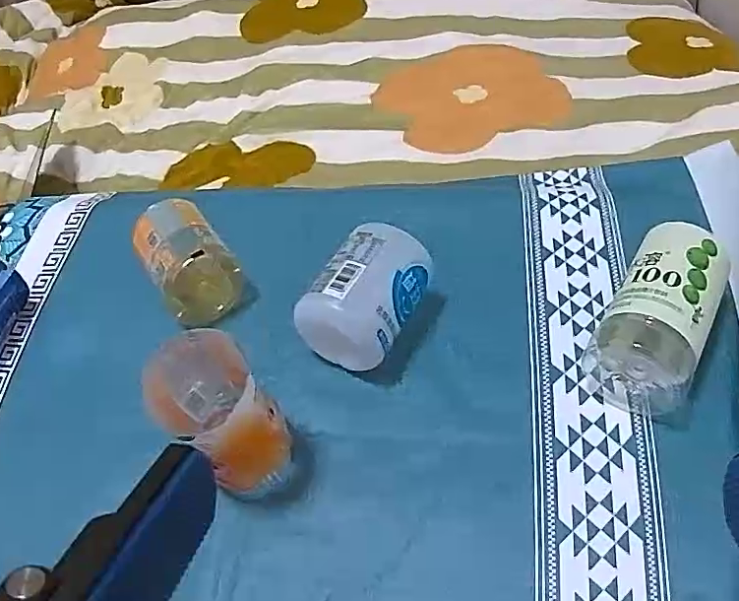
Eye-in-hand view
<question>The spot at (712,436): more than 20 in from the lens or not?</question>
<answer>no</answer>
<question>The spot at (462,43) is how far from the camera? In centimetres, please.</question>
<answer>~93.5 cm</answer>
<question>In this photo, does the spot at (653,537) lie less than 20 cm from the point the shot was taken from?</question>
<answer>no</answer>
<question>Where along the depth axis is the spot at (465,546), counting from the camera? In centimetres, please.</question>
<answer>~29.5 cm</answer>
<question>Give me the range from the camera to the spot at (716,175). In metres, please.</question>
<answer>~0.410 m</answer>
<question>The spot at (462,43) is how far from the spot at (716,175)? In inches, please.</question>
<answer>~24.9 in</answer>
